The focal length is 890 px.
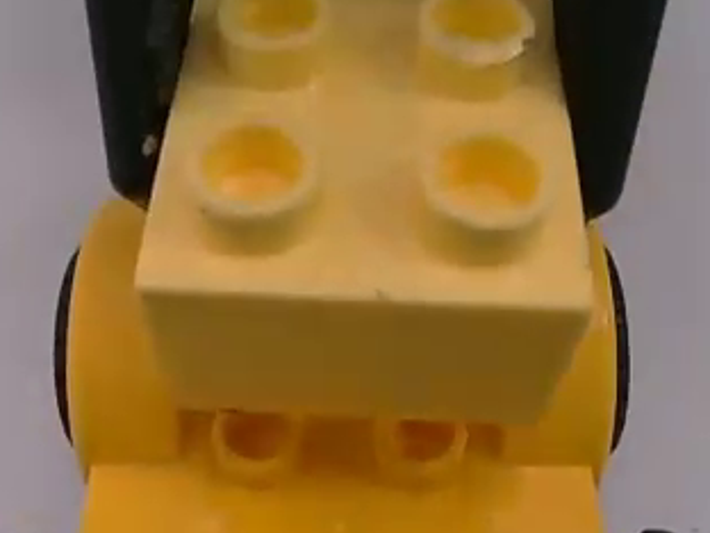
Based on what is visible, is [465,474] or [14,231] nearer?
[465,474]

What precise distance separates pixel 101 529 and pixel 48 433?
31 millimetres

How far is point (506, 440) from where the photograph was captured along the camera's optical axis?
0.296ft

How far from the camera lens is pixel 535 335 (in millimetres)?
68

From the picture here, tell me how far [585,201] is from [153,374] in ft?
0.15

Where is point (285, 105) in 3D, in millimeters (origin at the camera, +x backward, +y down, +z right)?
(-74, -13, -6)

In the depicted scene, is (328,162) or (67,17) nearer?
(328,162)

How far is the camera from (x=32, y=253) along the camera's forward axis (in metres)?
0.13

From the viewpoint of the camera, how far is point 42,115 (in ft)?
0.49

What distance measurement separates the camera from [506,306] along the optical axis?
0.07 metres

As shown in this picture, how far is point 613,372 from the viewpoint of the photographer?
9.1cm

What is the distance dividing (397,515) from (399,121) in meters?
0.04

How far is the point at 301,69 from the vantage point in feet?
0.25

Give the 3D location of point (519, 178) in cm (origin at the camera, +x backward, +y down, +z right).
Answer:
(-7.0, -0.7, 1.3)

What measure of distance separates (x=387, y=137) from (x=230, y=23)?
1.7 cm

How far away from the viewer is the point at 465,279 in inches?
2.62

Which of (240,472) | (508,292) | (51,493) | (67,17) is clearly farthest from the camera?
(67,17)

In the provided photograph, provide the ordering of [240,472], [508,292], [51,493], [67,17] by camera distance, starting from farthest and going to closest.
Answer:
[67,17] > [51,493] > [240,472] > [508,292]

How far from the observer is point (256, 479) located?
0.288 ft

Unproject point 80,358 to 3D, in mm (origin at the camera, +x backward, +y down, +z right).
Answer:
(-88, 9, -28)
